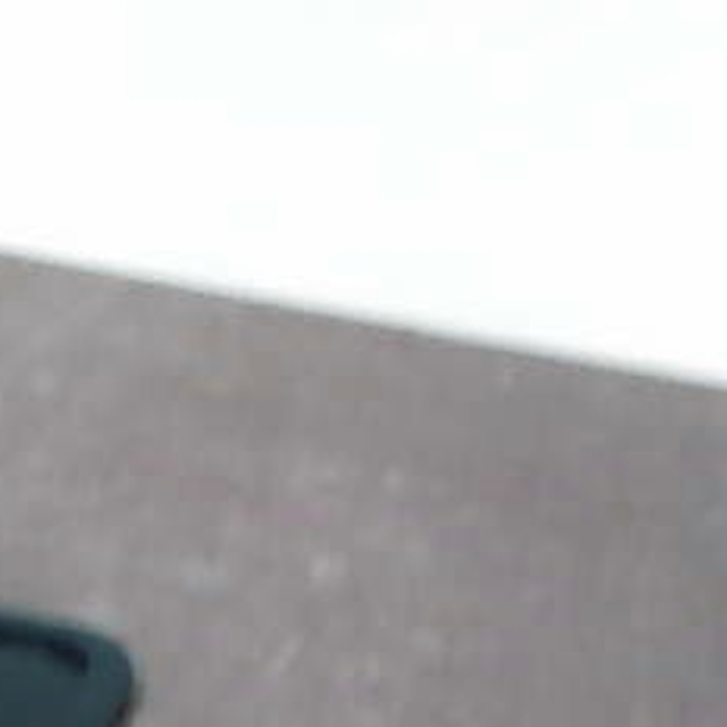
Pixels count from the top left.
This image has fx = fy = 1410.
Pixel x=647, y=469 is 0 cm above the table.
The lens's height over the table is 22 cm.
